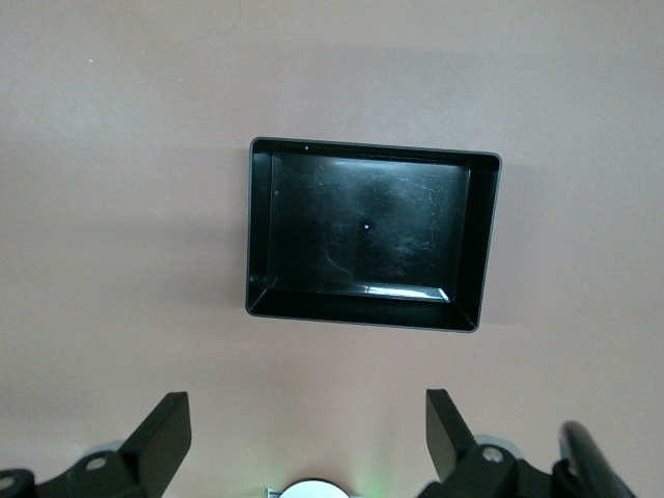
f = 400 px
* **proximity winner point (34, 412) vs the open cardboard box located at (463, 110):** not found
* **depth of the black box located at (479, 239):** 56cm
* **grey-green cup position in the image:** grey-green cup not found
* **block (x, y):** not in the image
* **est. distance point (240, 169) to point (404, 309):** 33cm
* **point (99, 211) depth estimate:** 64cm
